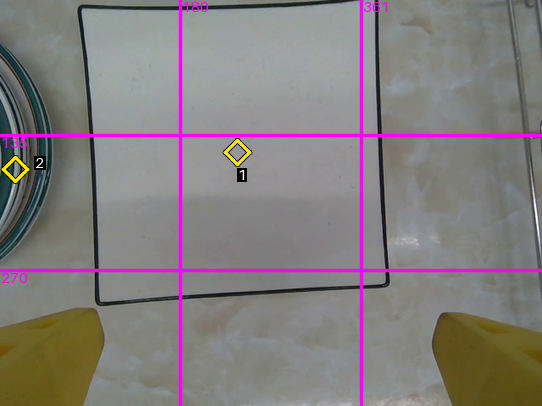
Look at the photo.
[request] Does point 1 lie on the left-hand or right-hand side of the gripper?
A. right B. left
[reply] B. left
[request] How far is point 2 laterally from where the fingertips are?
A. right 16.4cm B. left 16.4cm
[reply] B. left 16.4cm
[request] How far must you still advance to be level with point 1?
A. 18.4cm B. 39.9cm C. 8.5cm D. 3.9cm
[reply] A. 18.4cm
